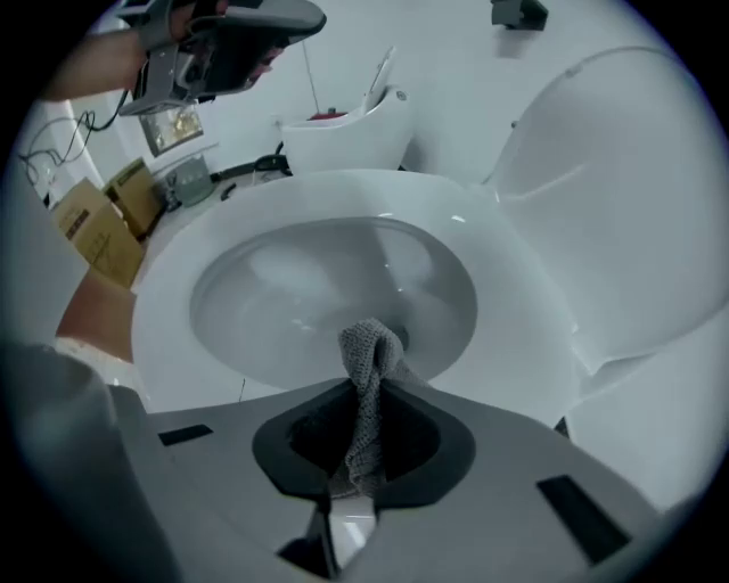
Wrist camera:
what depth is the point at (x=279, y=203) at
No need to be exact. I'd estimate 8 in.
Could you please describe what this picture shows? A fisheye view shows a gripper with a grey cloth over an open white toilet, with another gripper held by a hand at the upper left and cardboard boxes in the background.
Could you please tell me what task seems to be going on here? Wiping or cleaning a toilet.
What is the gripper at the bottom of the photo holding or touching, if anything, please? It is holding a grey textured cloth.
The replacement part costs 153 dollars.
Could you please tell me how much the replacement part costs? 153 dollars.
